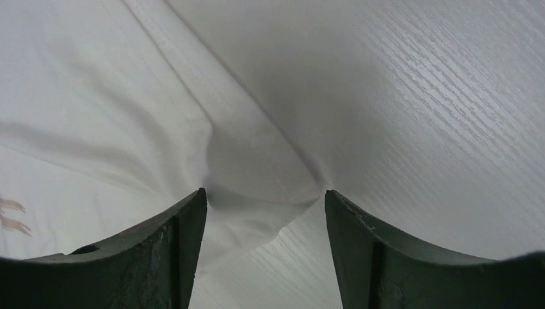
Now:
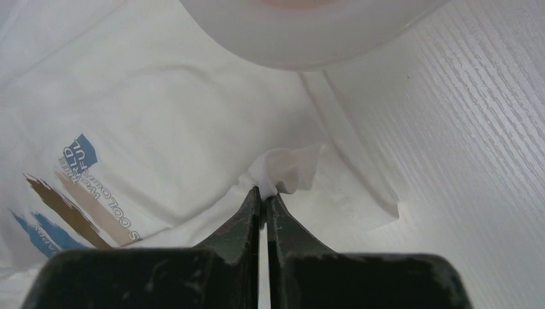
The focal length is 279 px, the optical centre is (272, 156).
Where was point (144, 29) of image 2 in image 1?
out of view
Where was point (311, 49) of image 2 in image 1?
out of view
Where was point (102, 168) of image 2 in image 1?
out of view
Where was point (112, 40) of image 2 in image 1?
out of view
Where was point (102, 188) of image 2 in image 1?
out of view
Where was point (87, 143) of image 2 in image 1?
out of view
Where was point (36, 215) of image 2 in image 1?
out of view
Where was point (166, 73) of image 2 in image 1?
out of view
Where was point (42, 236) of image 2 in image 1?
out of view
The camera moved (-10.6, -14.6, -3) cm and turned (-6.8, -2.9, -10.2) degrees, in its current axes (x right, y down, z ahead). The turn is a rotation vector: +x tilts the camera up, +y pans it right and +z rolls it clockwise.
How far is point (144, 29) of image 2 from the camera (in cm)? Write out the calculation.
Match in image 1: out of view, so can't triangulate
Estimated depth ≈ 20.8 cm
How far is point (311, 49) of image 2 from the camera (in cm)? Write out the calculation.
Match in image 1: out of view, so can't triangulate
Estimated depth ≈ 16.8 cm
